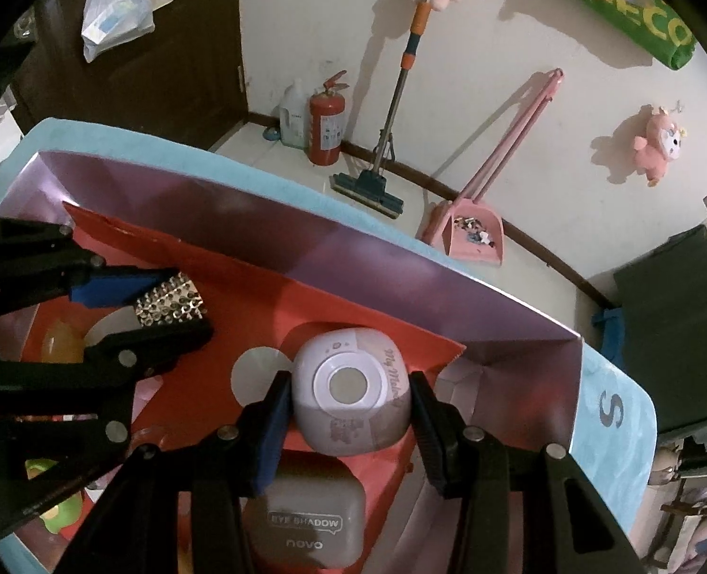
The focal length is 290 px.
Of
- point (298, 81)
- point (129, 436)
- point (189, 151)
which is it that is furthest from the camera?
point (298, 81)

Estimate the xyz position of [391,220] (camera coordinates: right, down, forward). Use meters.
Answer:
(0.140, -0.245, 1.049)

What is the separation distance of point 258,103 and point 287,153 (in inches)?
12.05

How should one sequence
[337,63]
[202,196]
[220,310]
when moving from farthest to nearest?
[337,63], [220,310], [202,196]

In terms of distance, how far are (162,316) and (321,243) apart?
75 millimetres

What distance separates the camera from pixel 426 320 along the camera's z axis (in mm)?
114

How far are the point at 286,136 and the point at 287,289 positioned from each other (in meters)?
1.190

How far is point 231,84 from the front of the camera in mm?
916

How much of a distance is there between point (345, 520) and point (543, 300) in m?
1.251

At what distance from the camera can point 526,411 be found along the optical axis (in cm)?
9.3

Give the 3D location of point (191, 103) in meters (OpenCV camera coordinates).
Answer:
(-0.596, -0.698, 0.802)

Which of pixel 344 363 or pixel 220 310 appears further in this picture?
pixel 220 310

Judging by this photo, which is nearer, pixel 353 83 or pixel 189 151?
pixel 189 151

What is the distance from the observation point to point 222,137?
108.4 centimetres

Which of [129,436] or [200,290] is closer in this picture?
[129,436]

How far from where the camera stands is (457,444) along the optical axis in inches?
2.78

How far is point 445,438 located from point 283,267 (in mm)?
86

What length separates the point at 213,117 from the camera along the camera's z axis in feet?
3.151

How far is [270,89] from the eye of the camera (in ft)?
3.233

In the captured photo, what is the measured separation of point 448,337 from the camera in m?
0.119

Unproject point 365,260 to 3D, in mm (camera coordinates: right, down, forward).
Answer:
(4, -9, 93)

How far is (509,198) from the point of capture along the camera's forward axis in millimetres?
973

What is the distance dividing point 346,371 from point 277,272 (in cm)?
4.9
